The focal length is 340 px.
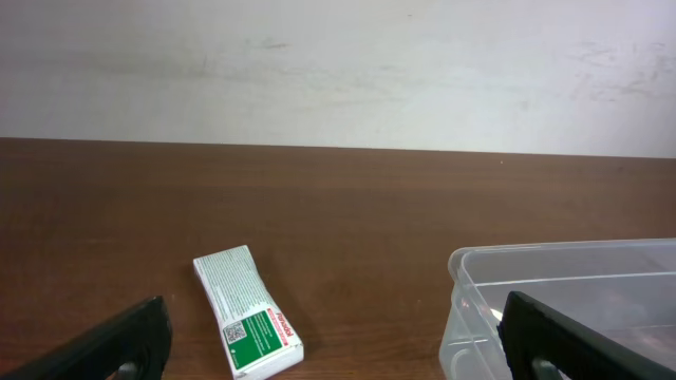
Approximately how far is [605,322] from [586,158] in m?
0.491

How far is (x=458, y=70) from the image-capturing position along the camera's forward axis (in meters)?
0.593

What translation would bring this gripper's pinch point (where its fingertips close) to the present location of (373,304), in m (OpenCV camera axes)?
(0.032, 0.072, 0.226)

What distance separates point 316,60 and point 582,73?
1.592 feet

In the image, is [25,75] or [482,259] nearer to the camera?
[482,259]

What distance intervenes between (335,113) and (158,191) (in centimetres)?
31.1

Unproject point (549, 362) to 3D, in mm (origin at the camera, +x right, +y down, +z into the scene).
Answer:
(47, 38, 76)

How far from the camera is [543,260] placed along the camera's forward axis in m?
0.255

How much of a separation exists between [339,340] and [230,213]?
219mm

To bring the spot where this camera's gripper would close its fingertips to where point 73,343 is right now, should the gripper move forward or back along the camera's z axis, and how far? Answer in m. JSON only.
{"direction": "back", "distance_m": 0.028}

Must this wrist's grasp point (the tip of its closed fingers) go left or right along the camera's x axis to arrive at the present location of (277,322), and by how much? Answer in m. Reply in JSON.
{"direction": "left", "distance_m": 0.046}

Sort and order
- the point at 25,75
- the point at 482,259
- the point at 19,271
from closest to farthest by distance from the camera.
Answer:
the point at 482,259
the point at 19,271
the point at 25,75

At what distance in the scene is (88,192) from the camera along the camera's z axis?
0.441 metres

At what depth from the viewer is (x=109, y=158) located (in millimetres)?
525

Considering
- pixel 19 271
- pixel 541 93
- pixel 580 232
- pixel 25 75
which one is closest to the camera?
pixel 19 271

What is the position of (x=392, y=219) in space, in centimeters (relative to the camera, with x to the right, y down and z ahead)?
(6.8, 3.6, 44.7)

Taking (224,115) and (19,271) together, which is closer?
(19,271)

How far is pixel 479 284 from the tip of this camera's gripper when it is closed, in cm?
19.3

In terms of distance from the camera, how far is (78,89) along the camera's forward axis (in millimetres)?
536

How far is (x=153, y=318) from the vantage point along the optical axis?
8.7 centimetres

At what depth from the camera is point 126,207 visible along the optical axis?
0.420 metres

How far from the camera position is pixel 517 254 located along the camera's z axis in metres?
0.247

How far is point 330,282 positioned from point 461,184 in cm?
30.6

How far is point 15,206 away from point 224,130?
295 millimetres

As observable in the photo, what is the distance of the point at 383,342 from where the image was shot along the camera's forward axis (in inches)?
11.25

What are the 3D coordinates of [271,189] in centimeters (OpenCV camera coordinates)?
(-9.6, -0.2, 48.6)

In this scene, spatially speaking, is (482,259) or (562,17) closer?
(482,259)
